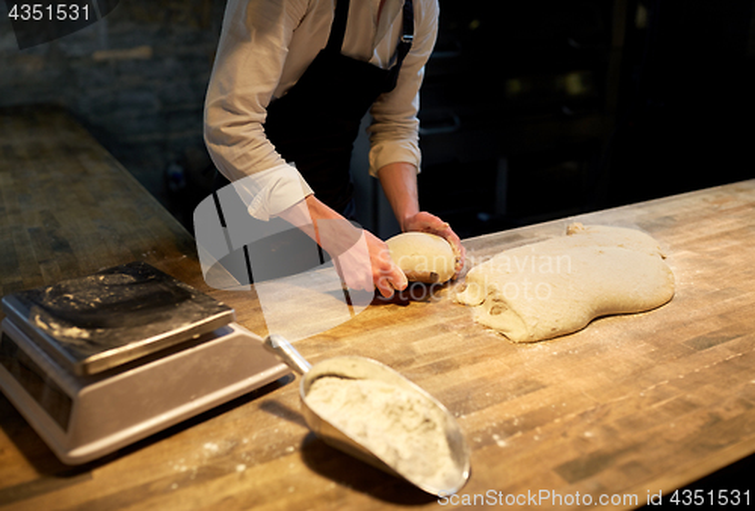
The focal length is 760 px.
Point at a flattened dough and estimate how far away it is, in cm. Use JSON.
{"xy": [568, 281], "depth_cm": 133.6}
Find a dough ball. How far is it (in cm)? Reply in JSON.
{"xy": [423, 257], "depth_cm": 139.9}
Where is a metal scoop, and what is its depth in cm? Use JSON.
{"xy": [346, 439], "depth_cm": 95.2}
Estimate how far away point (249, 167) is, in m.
1.377
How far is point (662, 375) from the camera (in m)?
1.143
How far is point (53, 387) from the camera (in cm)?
100.2
